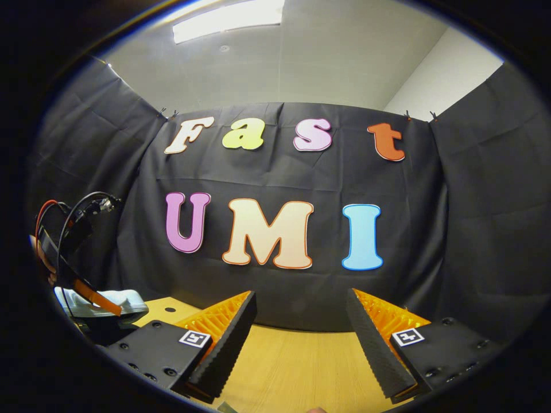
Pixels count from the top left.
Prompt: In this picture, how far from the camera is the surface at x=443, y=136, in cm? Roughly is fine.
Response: 65

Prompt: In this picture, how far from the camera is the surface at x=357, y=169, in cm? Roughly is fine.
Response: 79

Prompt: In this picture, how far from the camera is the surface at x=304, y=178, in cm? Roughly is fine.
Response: 81

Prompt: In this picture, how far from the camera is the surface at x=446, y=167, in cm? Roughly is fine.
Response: 64

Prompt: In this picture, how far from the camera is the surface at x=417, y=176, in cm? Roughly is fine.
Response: 71

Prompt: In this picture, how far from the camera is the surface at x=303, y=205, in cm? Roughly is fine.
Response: 78

